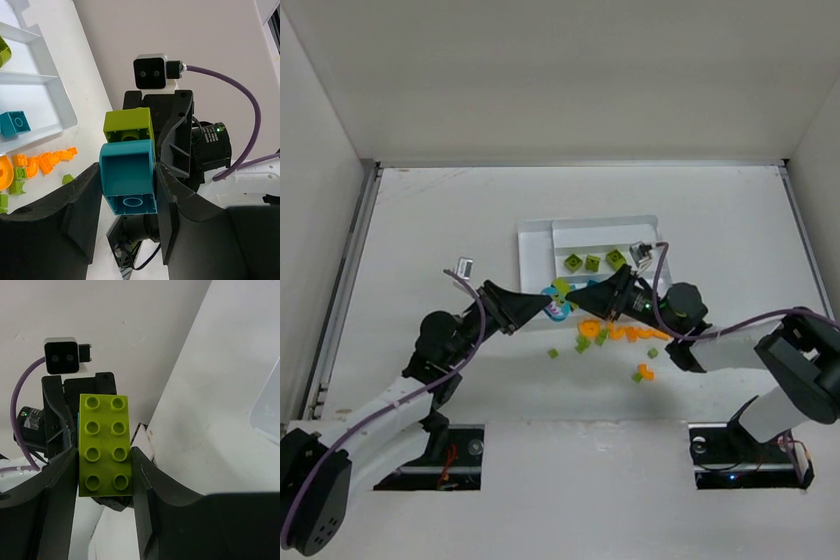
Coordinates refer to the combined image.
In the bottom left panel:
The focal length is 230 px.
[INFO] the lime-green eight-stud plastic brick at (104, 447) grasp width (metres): 0.031
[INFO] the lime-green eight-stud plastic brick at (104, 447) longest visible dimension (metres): 0.062
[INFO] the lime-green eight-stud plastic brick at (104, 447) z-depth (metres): 0.139
